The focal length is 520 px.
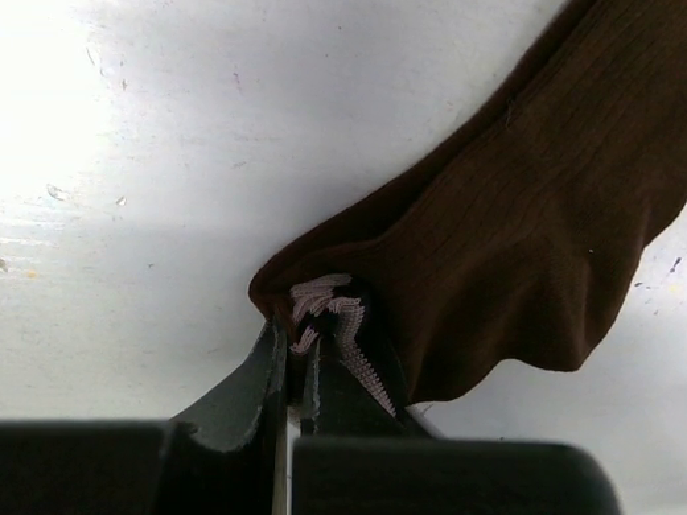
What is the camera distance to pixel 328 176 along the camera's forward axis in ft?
0.458

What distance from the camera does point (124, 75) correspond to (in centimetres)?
11.4

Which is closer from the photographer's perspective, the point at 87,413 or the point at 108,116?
the point at 108,116

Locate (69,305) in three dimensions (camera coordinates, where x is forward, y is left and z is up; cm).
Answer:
(13.6, 7.4, -1.3)

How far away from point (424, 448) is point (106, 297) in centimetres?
12.7

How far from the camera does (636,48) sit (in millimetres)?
143

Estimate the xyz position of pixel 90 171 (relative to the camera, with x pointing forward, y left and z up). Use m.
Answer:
(0.121, 0.060, 0.021)

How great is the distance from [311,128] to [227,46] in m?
0.028

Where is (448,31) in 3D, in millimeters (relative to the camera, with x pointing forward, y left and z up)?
(129, -26, 56)

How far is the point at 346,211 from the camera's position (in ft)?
0.477

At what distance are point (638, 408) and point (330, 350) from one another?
19.3 centimetres

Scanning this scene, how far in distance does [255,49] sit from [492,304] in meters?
0.105

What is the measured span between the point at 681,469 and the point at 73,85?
1.107 feet

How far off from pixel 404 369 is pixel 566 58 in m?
0.100

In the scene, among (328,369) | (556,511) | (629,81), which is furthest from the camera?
(629,81)

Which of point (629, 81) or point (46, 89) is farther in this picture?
point (629, 81)

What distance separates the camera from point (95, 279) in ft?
0.443

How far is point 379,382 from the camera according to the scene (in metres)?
0.155

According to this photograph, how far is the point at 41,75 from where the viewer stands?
0.357 ft

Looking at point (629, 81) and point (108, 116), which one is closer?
point (108, 116)

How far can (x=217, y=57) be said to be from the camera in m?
0.117

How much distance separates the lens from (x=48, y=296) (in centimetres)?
13.3

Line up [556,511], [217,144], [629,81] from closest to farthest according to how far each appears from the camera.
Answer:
1. [556,511]
2. [217,144]
3. [629,81]
